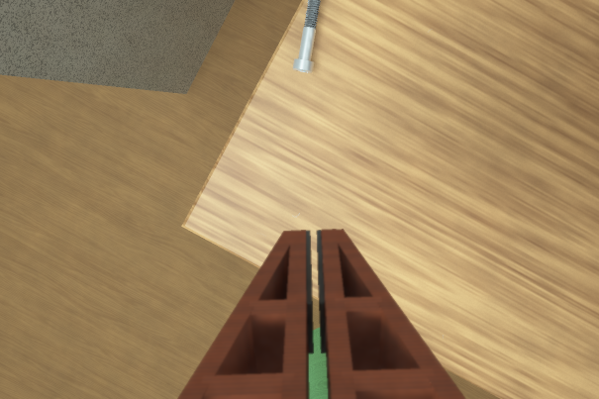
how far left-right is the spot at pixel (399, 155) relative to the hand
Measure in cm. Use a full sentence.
The left-right offset of the spot at pixel (399, 155) with respect to the end effector is 5.7 centimeters right.
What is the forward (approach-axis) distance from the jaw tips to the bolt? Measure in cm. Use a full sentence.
In the pointing direction, the distance still to close between the jaws and the bolt is 22.1 centimeters.
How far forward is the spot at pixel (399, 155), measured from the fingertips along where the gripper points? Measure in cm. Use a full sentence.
Along where the gripper points, the separation between its tips and the spot at pixel (399, 155) is 20.0 centimeters.
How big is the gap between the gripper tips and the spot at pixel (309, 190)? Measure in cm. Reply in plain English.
Distance from the fingertips to the spot at pixel (309, 190): 22.0 centimeters.
